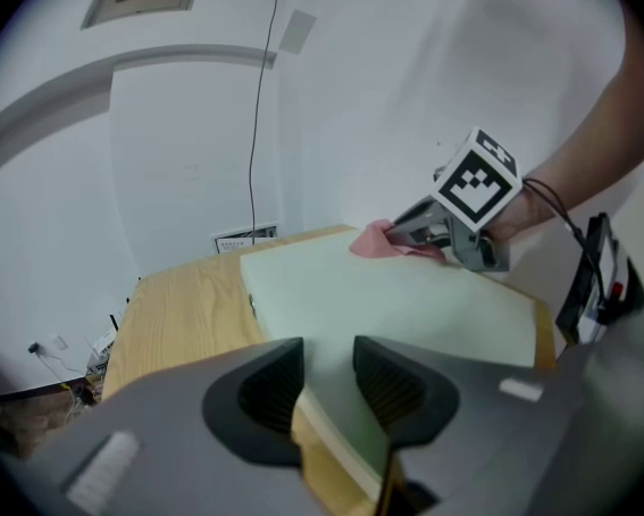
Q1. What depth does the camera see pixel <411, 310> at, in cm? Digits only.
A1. 13.1

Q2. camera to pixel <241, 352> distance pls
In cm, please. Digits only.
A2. 7.4

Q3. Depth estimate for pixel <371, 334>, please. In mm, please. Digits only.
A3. 118

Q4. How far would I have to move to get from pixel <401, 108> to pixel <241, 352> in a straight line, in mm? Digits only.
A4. 524

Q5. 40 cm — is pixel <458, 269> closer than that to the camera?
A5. yes

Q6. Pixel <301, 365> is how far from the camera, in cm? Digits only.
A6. 9.8

